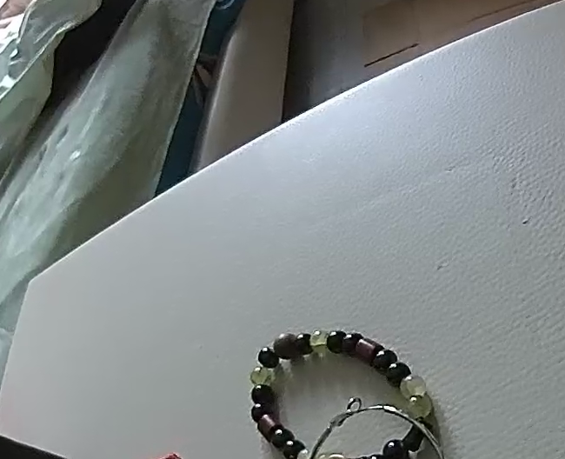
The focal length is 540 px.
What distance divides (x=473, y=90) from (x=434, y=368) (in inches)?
4.71

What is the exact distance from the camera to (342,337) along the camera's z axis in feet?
0.573

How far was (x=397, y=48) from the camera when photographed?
106.8 cm

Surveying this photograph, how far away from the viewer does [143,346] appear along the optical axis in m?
0.253

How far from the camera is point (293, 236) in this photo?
0.226 m

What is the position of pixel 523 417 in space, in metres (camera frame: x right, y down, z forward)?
(0.064, 0.048, 0.126)

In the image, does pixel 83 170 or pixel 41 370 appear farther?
pixel 83 170

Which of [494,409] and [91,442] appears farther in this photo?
[91,442]

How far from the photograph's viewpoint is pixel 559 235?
0.149 m

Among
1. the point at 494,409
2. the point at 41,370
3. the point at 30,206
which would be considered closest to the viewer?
the point at 494,409

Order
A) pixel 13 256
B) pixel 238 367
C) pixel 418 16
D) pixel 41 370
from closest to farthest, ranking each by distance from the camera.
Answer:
1. pixel 238 367
2. pixel 41 370
3. pixel 13 256
4. pixel 418 16

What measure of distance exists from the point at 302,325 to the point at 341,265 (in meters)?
0.026

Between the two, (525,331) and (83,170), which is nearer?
(525,331)

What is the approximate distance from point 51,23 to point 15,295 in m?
0.485

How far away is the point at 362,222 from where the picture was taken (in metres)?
0.205

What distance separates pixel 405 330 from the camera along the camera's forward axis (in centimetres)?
16.6

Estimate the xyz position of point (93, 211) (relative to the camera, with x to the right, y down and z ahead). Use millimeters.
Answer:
(-184, -24, 505)

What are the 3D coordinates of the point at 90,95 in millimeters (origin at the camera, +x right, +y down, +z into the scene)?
(-238, -176, 627)

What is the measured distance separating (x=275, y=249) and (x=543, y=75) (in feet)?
0.433

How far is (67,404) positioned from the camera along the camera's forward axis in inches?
10.81

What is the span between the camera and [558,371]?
0.127m

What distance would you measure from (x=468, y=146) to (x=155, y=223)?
0.188 meters

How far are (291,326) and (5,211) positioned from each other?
522 millimetres
